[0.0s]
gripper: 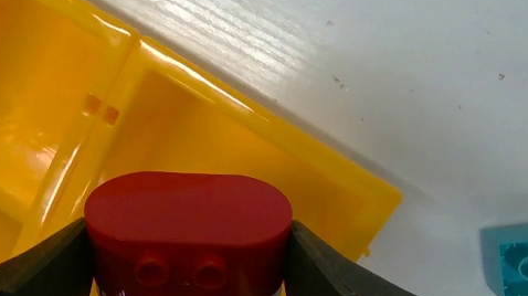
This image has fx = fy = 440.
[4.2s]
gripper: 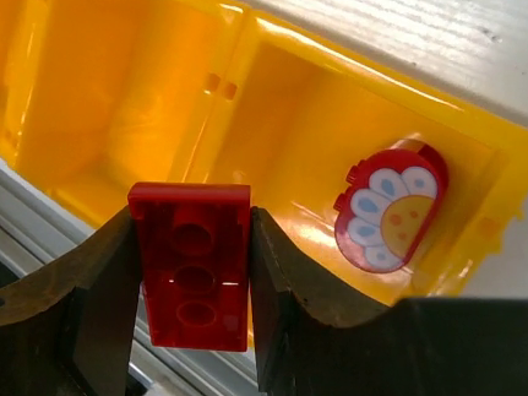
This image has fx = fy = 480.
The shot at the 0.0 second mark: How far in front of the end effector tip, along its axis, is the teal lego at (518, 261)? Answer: 2.2 cm
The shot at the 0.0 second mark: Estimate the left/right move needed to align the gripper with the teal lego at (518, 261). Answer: right by 15.8 cm
